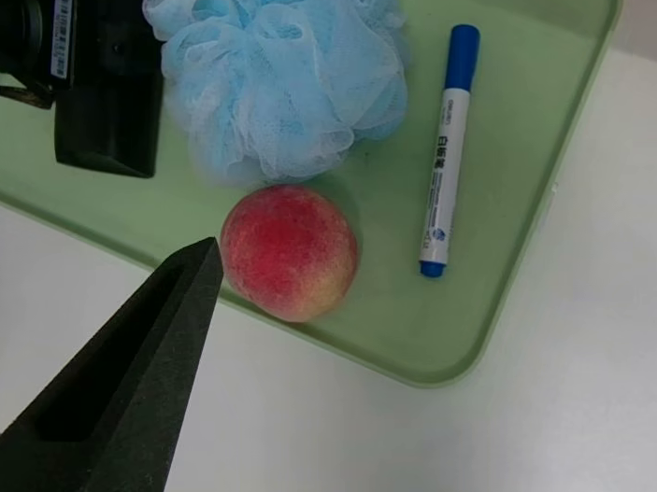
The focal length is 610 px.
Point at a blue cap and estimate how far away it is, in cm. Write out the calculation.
Position in the image: (465, 35)
Endpoints: (459, 88), (467, 26)
Span in pixels = sqrt((467 - 459)**2 + (88 - 26)**2) = 63 px
Actual span ~ 3.6 cm
Depth = focal length * actual span / span in pixels = 610 * 3.6 / 63 = 34.9 cm
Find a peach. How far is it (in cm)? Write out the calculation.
Position in the image: (287, 240)
Endpoints: (229, 214), (350, 287)
Span in pixels = sqrt((350 - 229)**2 + (287 - 214)**2) = 141 px
Actual span ~ 7.4 cm
Depth = focal length * actual span / span in pixels = 610 * 7.4 / 141 = 32.0 cm
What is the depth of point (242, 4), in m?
0.28
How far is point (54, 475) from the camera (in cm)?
6.8
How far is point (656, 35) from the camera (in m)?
0.34
